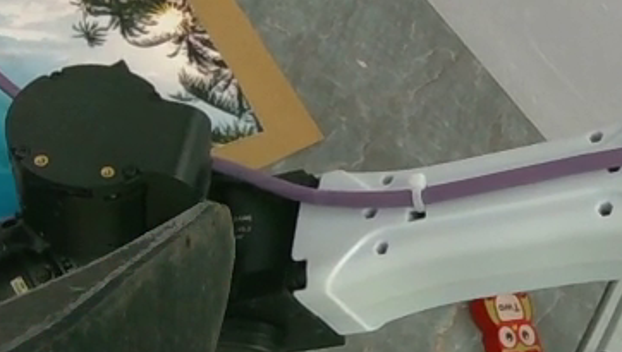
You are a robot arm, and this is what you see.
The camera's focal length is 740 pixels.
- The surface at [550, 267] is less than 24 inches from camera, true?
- Yes
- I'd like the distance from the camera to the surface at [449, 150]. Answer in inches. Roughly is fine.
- 27 inches, roughly.
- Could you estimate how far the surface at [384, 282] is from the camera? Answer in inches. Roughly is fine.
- That's 12 inches.
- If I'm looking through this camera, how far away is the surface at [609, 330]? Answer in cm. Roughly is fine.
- That's 69 centimeters.
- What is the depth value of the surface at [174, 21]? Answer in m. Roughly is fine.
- 0.60 meters or so.
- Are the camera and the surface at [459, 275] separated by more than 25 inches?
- No
